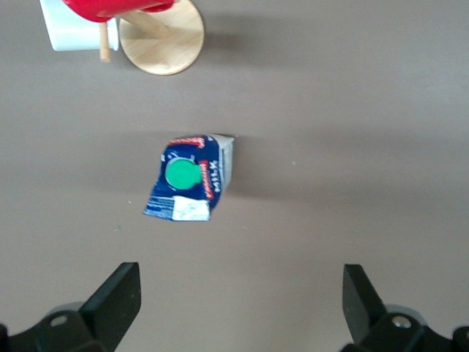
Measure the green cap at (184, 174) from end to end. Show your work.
Actual span ≈ 3.6 cm
Endpoints: (165, 174), (201, 174)
Apparent span = 201 - 165 = 36 px
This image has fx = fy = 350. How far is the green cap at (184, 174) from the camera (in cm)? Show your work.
Depth = focal length × actual span / apparent span = 350 × 3.6 / 36 = 35.0 cm
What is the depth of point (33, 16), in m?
0.52
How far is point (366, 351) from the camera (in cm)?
8.7
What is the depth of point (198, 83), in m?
0.54
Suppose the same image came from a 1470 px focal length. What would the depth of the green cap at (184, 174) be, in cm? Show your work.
Depth = focal length × actual span / apparent span = 1470 × 3.6 / 36 = 147.0 cm
